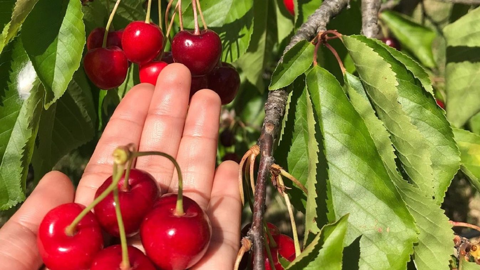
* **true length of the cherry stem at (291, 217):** 1.7 in
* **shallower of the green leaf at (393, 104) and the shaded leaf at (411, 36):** the green leaf
